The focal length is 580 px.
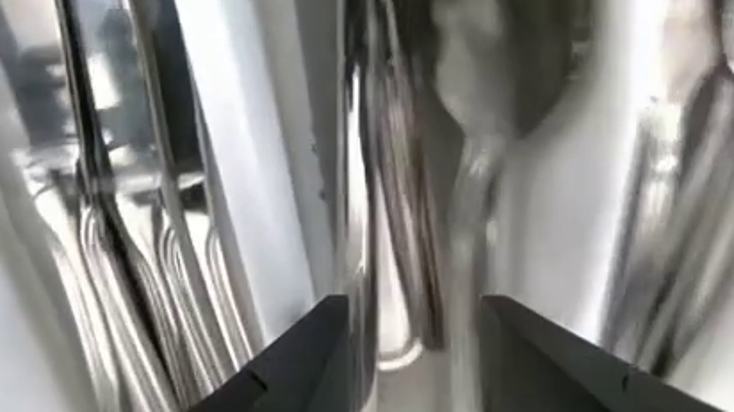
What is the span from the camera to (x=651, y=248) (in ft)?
0.414

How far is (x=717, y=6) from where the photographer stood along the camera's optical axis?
100mm

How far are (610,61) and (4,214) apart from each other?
0.108 meters

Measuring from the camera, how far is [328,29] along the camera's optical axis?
9.7 cm

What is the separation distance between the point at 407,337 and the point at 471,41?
2.68 inches

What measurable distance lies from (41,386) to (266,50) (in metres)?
0.085

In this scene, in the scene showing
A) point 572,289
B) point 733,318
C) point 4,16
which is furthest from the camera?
point 733,318

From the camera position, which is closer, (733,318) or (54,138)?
(54,138)

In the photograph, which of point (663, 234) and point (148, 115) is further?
point (663, 234)

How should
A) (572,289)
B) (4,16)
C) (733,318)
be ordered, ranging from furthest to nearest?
(733,318) → (572,289) → (4,16)

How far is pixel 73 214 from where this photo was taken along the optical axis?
0.108m

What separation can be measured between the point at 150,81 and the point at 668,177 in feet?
0.327

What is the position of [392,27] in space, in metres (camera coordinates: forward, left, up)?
(0.098, -0.004, 0.029)

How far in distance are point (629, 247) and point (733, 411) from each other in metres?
0.070

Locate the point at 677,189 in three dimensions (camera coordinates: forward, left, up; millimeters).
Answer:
(119, -63, 3)

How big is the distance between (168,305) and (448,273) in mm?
58

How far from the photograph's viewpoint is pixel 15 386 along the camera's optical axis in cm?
11.4

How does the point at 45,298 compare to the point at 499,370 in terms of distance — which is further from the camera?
the point at 45,298

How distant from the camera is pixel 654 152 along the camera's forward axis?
112 millimetres

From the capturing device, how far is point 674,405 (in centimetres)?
6.6

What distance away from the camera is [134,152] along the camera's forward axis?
10.4cm

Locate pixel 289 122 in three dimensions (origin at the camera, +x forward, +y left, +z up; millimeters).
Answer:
(103, 14, 14)

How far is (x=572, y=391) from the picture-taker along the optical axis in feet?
0.234
